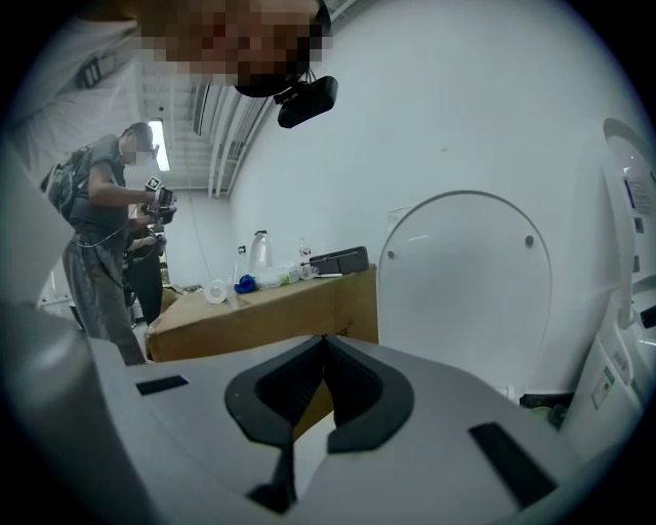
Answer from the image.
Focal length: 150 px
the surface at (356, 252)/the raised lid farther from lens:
surface at (356, 252)
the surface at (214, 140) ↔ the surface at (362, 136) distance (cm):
203.0
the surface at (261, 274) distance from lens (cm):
62.0
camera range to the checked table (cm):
not visible
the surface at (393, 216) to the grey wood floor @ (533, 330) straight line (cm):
no grey wood floor in this image
